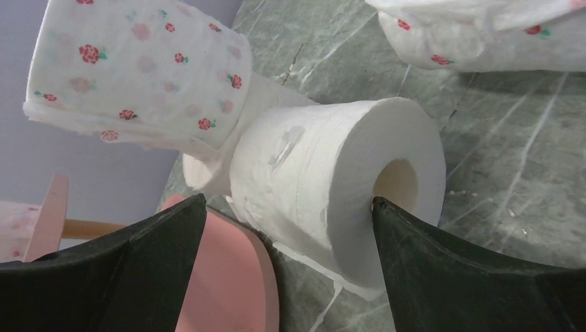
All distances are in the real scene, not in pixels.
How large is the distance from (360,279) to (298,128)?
82 millimetres

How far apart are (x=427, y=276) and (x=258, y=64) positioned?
412 millimetres

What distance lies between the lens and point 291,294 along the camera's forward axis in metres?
0.276

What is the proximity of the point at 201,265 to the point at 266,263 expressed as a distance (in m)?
0.130

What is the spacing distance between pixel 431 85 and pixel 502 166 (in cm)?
7.7

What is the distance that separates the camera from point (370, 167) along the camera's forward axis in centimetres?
14.1

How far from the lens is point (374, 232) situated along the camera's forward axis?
0.463 feet

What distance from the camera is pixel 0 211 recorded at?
0.358m

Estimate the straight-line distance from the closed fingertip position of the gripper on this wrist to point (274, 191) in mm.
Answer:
14

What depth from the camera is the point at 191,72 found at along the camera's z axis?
189 millimetres

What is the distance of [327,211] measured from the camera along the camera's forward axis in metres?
0.130

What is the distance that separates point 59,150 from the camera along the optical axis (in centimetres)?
59.0

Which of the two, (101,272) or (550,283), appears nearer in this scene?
(550,283)

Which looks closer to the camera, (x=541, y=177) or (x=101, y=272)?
(x=101, y=272)

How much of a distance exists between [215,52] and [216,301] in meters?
0.255

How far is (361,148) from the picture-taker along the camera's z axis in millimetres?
136

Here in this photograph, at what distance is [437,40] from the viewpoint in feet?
0.476

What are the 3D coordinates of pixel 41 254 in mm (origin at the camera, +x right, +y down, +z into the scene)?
(-155, 54, 179)

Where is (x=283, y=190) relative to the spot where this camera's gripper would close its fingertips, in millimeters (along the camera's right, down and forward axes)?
(-2, -5, 4)

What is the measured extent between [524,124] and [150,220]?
0.635ft

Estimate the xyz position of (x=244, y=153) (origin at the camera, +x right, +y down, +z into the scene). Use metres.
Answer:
(-0.035, -0.007, 0.192)

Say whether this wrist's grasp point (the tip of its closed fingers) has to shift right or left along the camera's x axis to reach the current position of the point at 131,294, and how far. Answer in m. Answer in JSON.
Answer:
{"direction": "left", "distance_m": 0.042}

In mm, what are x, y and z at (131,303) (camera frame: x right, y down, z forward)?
(-48, 40, 85)

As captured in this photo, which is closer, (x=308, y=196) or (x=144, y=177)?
(x=308, y=196)

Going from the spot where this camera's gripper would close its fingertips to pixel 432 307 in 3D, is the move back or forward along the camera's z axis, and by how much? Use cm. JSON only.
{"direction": "back", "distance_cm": 6.8}

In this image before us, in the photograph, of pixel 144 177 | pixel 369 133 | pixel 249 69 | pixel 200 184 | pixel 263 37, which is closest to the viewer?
pixel 369 133

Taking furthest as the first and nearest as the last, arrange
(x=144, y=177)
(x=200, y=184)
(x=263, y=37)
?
1. (x=144, y=177)
2. (x=263, y=37)
3. (x=200, y=184)
